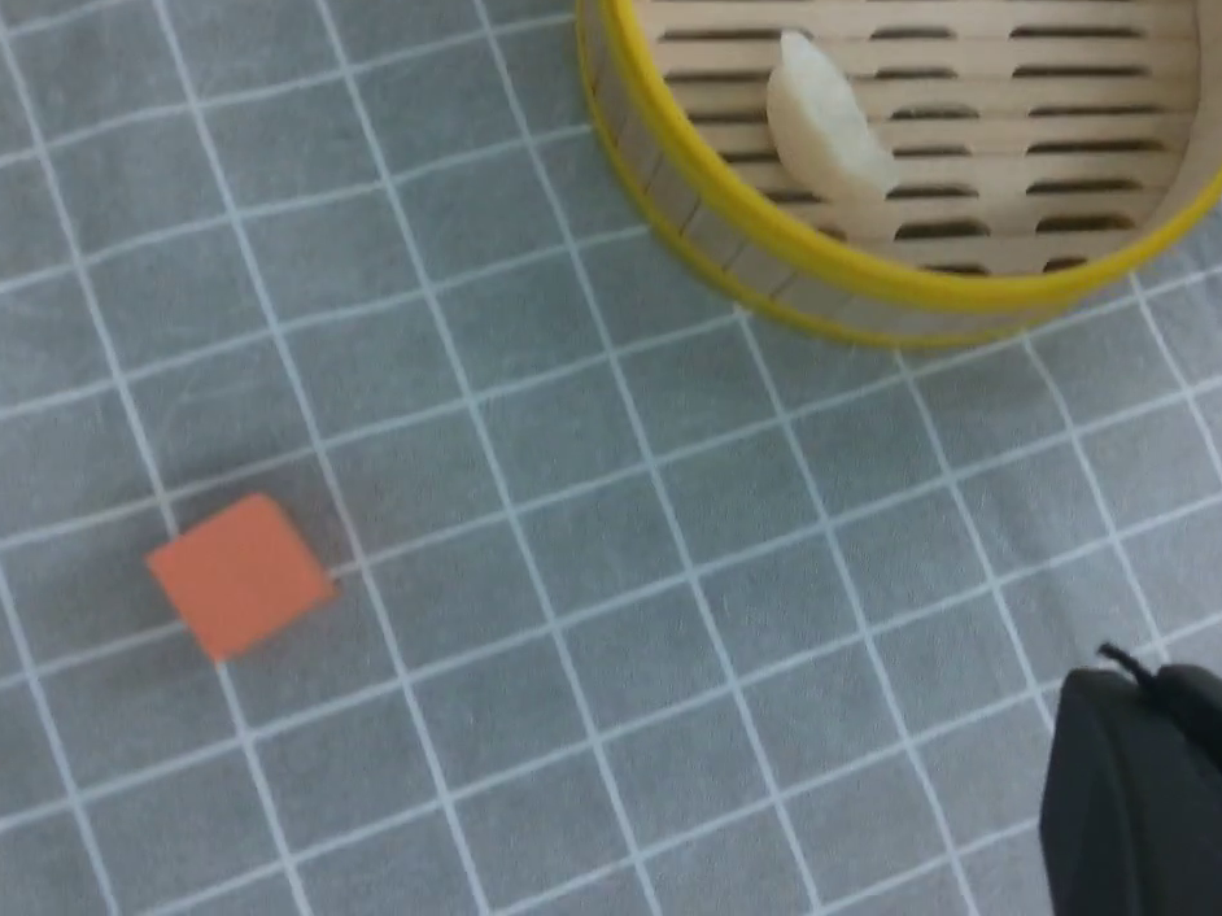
* **gripper opening for the orange cube (cm):** 3.7
